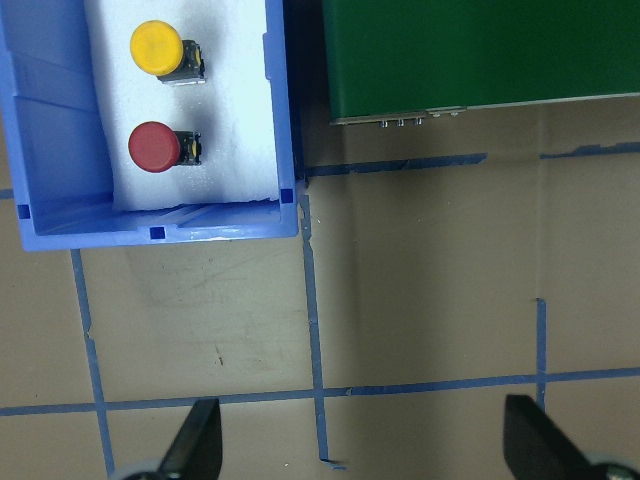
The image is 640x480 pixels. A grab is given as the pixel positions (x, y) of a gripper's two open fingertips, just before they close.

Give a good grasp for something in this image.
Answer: [[165, 185], [167, 110]]

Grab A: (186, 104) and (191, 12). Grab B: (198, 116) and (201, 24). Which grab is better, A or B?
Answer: A

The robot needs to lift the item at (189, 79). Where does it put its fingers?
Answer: [[149, 89], [188, 21]]

